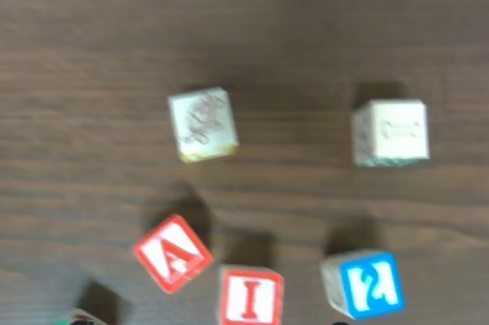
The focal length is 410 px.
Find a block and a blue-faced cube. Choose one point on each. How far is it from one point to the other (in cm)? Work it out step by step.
Block: at (202, 123), depth ≈ 21.1 cm
Blue-faced cube: at (360, 272), depth ≈ 20.8 cm
Offset across the image ≈ 11.2 cm
Depth offset = 21.1 - 20.8 = 0.3 cm
Distance = √(offset across the image² + depth offset²) = √(11.2² + 0.3²) = 11.2 cm
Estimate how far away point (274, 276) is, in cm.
20.7
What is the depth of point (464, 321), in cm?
23.9
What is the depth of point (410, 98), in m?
0.247
